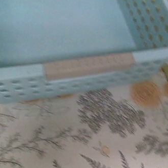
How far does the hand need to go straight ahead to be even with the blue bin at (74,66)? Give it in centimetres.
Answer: 9.0 cm
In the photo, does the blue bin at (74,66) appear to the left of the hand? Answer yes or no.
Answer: Yes
